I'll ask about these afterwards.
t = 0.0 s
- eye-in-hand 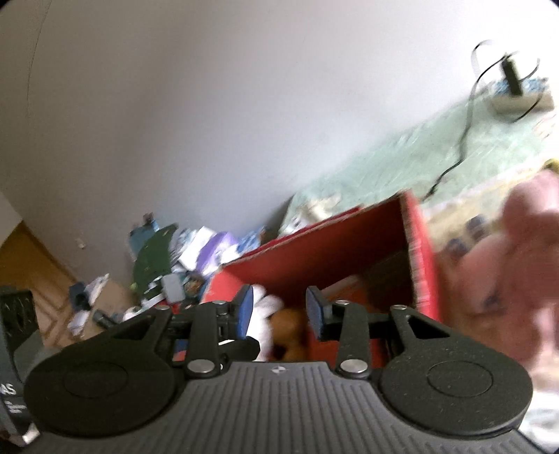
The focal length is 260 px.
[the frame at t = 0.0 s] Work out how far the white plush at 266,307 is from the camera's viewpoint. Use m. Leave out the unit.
0.331
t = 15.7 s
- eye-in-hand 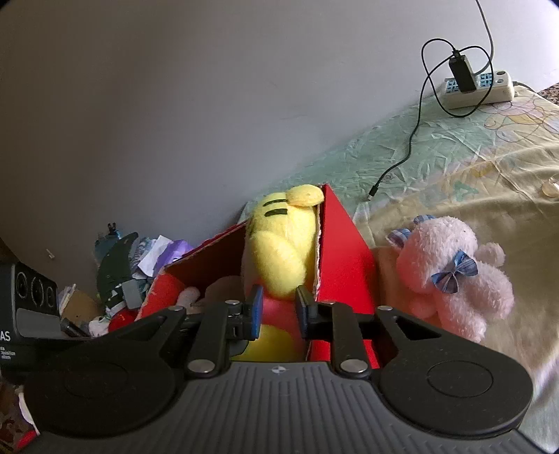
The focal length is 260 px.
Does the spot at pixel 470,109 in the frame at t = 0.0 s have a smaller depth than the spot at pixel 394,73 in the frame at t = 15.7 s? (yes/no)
yes
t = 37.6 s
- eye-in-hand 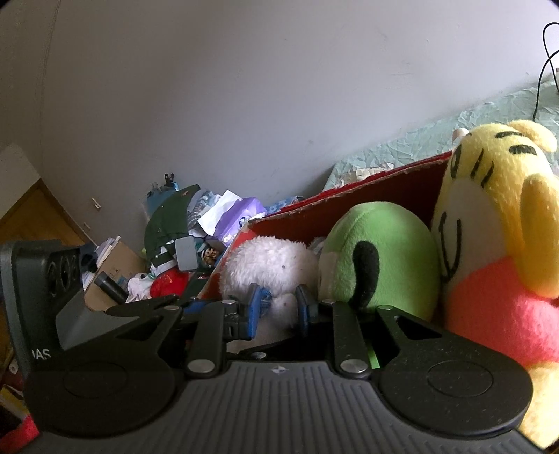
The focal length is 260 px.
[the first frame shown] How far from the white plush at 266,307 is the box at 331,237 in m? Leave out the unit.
0.133
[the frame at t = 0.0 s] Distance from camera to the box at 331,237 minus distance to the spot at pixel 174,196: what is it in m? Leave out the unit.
-0.565
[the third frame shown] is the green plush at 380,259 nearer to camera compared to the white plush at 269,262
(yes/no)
yes
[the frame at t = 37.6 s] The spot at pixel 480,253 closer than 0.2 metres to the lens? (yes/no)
yes
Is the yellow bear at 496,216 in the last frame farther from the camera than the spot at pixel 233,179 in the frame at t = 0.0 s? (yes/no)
no
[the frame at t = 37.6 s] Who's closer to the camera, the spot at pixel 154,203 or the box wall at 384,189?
box wall at 384,189
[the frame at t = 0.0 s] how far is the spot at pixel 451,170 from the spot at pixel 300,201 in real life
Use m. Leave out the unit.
0.373
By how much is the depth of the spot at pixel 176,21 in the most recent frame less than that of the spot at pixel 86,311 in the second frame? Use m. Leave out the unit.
0.468
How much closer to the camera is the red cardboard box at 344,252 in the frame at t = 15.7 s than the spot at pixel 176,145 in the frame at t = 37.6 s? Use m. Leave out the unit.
0.581
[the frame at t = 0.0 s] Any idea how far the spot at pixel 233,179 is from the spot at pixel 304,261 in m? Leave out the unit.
0.498
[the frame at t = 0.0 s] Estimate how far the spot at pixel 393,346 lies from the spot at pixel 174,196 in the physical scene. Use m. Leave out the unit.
0.871
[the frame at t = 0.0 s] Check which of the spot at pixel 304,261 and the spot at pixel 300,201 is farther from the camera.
spot at pixel 300,201
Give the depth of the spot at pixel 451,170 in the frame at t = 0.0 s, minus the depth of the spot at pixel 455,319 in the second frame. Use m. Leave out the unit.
0.190
